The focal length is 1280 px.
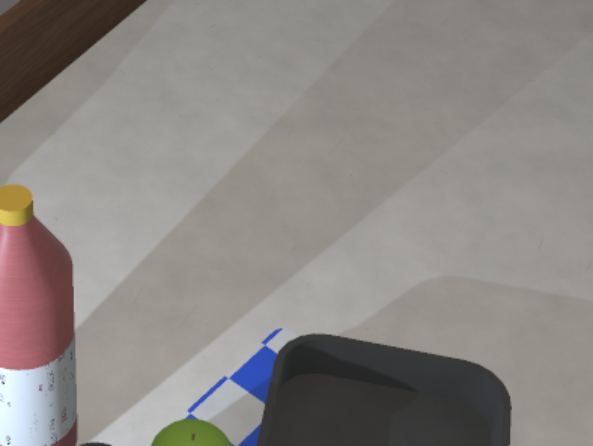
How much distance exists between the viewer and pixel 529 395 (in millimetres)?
1290

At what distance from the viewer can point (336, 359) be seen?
1.258 m

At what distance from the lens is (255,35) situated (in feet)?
5.456

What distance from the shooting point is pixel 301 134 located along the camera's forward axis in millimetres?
1534

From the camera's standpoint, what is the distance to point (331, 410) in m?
1.246

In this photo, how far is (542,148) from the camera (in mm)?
1563

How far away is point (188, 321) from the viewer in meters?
1.310

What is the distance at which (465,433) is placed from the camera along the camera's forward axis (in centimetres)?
124.4
